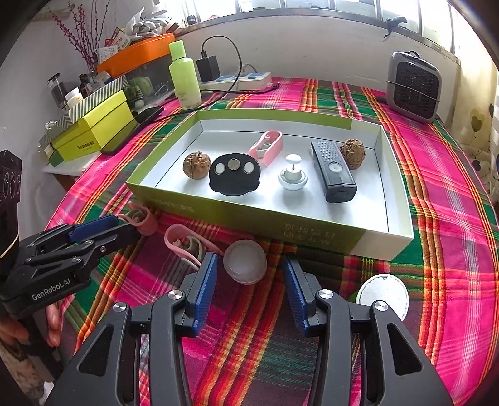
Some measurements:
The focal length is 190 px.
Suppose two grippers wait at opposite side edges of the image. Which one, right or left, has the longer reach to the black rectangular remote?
Left.
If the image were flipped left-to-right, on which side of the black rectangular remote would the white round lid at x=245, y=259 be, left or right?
Right.
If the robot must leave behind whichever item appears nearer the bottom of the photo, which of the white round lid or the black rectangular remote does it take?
The black rectangular remote.
